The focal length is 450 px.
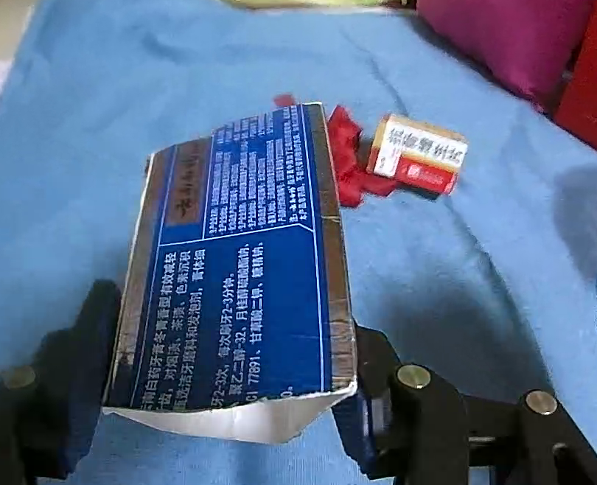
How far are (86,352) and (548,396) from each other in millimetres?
96

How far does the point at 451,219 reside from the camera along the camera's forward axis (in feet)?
1.275

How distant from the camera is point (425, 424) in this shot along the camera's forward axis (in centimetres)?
7.4

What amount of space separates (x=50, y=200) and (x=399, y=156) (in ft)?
1.049

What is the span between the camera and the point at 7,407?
0.214ft

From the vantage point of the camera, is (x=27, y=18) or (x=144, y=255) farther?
(x=27, y=18)

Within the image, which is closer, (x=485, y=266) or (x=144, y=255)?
(x=144, y=255)

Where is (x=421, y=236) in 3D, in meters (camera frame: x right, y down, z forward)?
(0.105, -0.002, 0.375)

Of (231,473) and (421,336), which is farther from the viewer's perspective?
(421,336)

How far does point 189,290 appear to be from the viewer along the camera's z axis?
10.2 centimetres

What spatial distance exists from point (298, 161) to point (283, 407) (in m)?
0.065

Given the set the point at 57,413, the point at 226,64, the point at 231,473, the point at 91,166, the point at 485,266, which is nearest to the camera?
the point at 57,413

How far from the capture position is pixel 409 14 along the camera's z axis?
0.783 metres

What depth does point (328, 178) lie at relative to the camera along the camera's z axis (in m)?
0.116

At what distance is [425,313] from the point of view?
32.6cm

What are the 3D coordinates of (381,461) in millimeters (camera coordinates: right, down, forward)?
(17, 40, 75)

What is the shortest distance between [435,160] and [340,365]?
0.326m

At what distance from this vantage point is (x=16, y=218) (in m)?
0.353

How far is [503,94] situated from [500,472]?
602 millimetres

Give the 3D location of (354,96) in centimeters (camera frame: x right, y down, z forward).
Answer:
(7.1, -17.1, 52.0)

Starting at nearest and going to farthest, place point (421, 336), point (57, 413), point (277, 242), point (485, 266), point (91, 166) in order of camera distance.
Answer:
point (57, 413)
point (277, 242)
point (421, 336)
point (485, 266)
point (91, 166)

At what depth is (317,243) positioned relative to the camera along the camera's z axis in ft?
0.342

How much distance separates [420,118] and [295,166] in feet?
1.369
